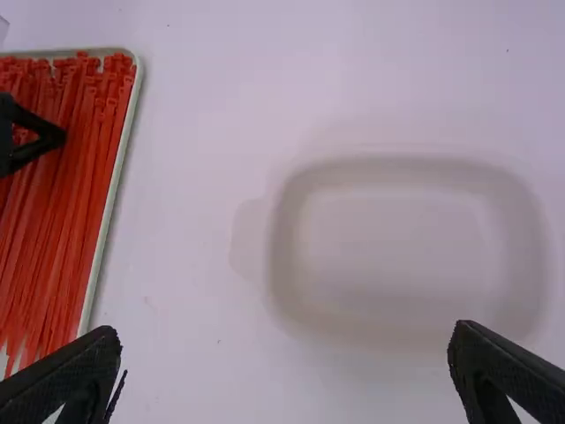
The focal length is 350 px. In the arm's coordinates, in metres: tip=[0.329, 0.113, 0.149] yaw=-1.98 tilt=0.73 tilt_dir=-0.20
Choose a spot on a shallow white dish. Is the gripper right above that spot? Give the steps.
Shallow white dish: at (398, 248)
Where the gripper would land: (332, 320)
Error right in the picture: about 0.054 m
Error up in the picture: about 0.054 m
Picture right, in the arm's axes = (cos(yaw), sin(yaw)) = (cos(-1.98), sin(-1.98)) = (-0.398, -0.917)
Picture up, in the arm's axes = (-sin(yaw), cos(yaw)) = (0.917, -0.398)
Move = error right * picture right + error up * picture up = 0.054 * (-0.398, -0.917) + 0.054 * (0.917, -0.398) = (0.028, -0.071) m
Target = tip + move = (0.329, 0.113) + (0.028, -0.071) = (0.357, 0.042) m
Distance to move = sqrt(0.028^2 + (-0.071)^2) = 0.076 m
Lined up (within 0.02 m)? 0.076 >= 0.02, so no
